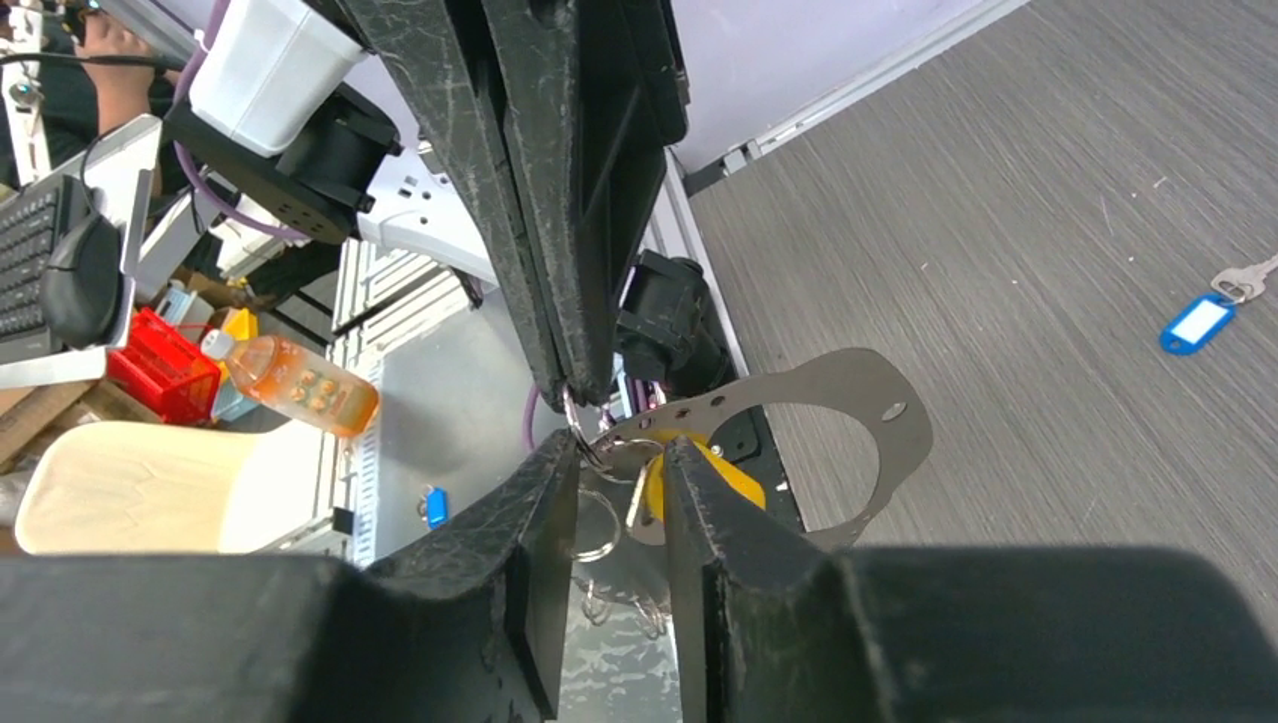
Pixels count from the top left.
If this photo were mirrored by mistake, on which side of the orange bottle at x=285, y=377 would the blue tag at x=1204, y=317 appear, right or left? Left.
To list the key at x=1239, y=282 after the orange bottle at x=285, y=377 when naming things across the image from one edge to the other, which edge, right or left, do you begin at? Left.
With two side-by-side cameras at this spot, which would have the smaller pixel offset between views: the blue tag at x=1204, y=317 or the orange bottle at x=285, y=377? The orange bottle.
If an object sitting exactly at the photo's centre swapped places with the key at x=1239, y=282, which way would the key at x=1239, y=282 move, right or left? Left.
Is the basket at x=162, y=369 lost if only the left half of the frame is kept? No.
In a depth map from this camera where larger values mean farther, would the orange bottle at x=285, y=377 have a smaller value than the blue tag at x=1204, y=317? No.
